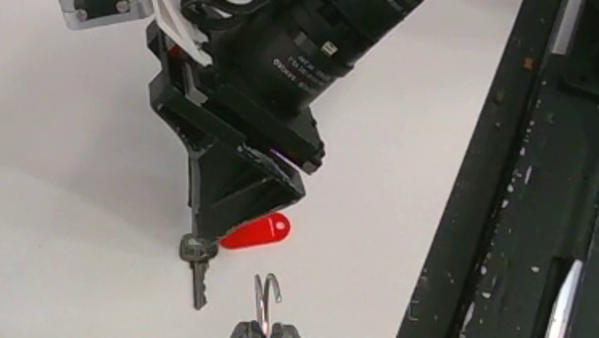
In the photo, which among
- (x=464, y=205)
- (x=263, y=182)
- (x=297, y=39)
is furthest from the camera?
(x=464, y=205)

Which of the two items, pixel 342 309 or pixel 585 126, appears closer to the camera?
pixel 342 309

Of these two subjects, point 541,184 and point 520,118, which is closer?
point 541,184

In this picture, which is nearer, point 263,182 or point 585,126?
point 263,182

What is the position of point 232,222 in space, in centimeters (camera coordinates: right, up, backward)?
(-3.9, -3.2, -40.2)

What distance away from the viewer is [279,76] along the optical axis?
0.338 metres

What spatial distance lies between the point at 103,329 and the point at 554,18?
424 millimetres

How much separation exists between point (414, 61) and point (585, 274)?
203 mm

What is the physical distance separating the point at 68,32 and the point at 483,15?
32.7 cm

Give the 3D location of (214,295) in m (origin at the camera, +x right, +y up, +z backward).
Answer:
(-0.053, -0.080, -0.427)

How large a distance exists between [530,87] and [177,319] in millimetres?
317

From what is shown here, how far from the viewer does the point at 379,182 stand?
48.1 centimetres

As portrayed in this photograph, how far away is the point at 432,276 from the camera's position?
445 millimetres

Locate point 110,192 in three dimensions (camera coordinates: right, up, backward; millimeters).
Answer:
(-128, -16, -465)

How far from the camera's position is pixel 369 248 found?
452 millimetres

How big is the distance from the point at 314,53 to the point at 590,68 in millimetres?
288

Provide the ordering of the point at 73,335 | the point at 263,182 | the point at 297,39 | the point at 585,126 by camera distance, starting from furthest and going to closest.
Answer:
the point at 585,126, the point at 73,335, the point at 263,182, the point at 297,39

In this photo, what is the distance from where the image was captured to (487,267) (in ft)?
1.453

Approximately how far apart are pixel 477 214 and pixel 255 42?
218 millimetres

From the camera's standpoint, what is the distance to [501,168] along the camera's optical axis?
0.496 meters

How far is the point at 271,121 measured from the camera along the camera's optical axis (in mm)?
346

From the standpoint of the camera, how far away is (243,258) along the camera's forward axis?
1.453 ft

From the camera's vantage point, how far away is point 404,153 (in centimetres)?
49.6
